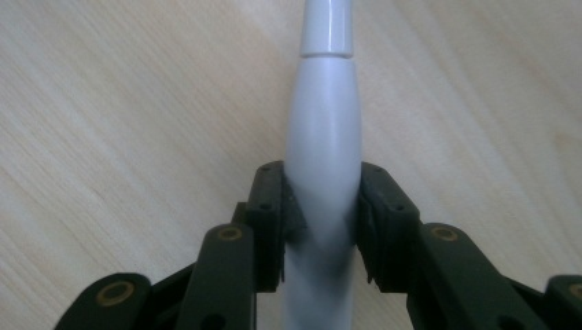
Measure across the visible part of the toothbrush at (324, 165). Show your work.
Actual size ≈ 2.2 cm
Edge pixels: (284, 165), (360, 165)
Apparent size = 360 - 284 = 76 px
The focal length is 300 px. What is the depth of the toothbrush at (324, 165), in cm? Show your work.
Distance = focal length * actual size / apparent size = 300 * 2.2 / 76 = 8.7 cm
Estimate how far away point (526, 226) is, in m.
0.129
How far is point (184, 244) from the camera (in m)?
0.132
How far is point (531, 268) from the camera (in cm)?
13.1
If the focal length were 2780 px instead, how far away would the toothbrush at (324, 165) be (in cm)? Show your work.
Distance = focal length * actual size / apparent size = 2780 * 2.2 / 76 = 80.5 cm
